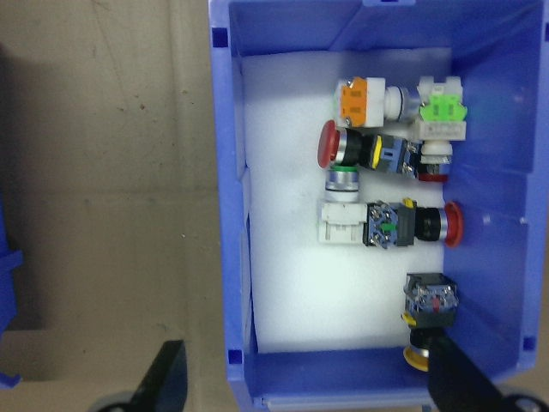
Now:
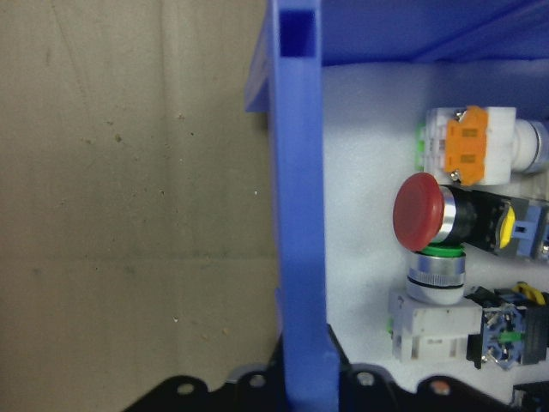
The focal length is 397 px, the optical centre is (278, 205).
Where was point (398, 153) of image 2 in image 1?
[330, 112]
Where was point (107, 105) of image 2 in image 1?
[134, 84]
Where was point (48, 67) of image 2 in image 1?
[94, 59]
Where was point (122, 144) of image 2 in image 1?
[144, 111]
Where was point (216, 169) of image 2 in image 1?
[209, 127]
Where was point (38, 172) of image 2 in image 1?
[87, 131]
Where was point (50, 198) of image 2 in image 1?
[95, 149]
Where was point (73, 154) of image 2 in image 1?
[111, 118]
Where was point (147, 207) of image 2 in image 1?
[162, 154]
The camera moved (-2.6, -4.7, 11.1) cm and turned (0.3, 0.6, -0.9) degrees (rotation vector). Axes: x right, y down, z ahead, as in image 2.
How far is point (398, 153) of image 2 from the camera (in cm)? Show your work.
In image 1: (330, 112)
Lens distortion: small
With the camera's turn undone = (330, 112) rotated by (-0.3, -0.6, 0.9) degrees = (327, 115)
Shift in x = 327 - 398 = -71 px
Pixels from centre = 327 - 278 = 49 px
Depth = (focal length * move right - pixels from centre * move ahead) / shift = (397 * (-2.6) - 49 * 11.1) / (-71) = (-1032.2 - 543.9) / (-71) = -1576.1 / (-71) = 22.2 cm
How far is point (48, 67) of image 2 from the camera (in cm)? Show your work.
In image 1: (94, 59)
Lens distortion: small
With the camera's turn undone = (94, 59) rotated by (-0.3, -0.6, 0.9) degrees = (92, 58)
Shift in x = 92 - 48 = 44 px
Pixels from centre = 92 - 278 = -186 px
Depth = (focal length * move right - pixels from centre * move ahead) / shift = (397 * (-2.6) - (-186) * 11.1) / 44 = (-1032.2 - (-2064.6)) / 44 = 1032.4 / 44 = 23.5 cm
